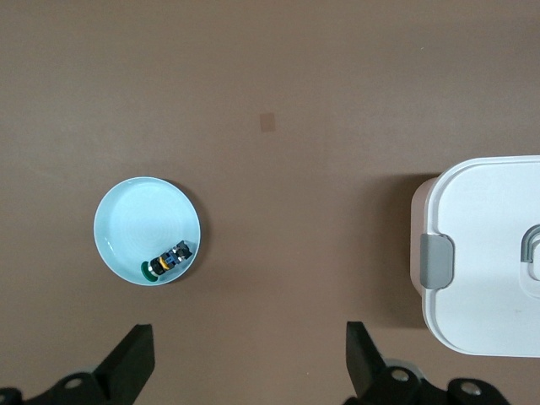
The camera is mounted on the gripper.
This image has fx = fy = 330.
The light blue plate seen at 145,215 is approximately 18.5 centimetres in width.
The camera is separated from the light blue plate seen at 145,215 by 55.8 centimetres.
